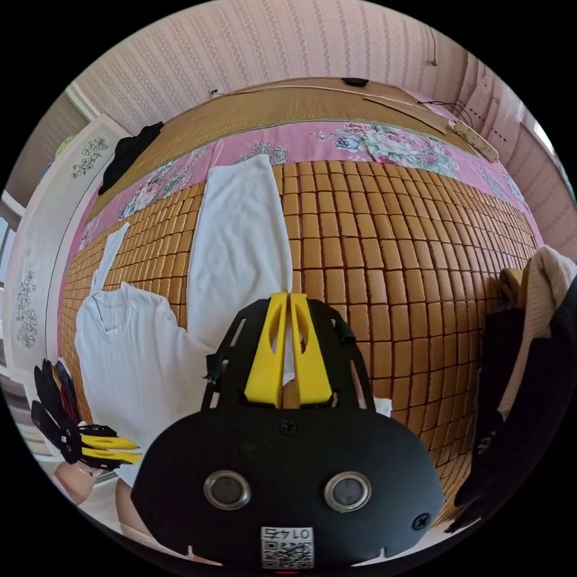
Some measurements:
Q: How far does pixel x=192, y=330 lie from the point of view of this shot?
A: 20.3 centimetres
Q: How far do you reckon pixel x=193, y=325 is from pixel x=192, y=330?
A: 0.7 centimetres
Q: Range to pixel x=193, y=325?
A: 20.4 centimetres
